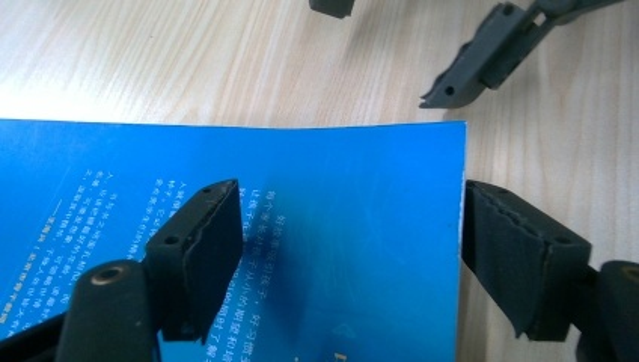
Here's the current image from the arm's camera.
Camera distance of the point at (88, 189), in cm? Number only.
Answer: 13.0
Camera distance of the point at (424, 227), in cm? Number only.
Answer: 7.7
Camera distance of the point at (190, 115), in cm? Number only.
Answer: 17.8
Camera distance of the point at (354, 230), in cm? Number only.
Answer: 8.2
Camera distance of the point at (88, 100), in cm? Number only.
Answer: 21.3
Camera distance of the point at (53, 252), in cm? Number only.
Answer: 12.1
